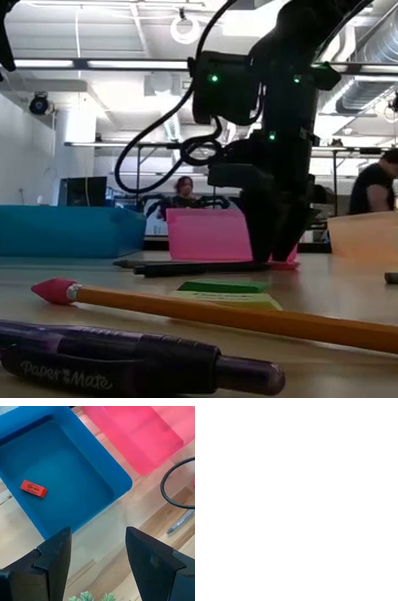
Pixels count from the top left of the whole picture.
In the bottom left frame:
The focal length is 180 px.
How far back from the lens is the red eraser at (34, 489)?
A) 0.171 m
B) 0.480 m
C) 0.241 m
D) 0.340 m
D) 0.340 m

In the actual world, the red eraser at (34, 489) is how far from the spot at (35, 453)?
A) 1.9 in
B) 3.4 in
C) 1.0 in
B) 3.4 in

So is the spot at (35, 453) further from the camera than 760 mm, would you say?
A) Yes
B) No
B) No

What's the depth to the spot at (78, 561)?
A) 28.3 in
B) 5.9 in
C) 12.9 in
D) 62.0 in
C) 12.9 in

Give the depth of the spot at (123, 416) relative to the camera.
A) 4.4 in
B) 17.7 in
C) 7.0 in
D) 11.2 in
B) 17.7 in

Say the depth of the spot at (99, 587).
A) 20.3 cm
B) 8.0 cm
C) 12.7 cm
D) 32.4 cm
D) 32.4 cm

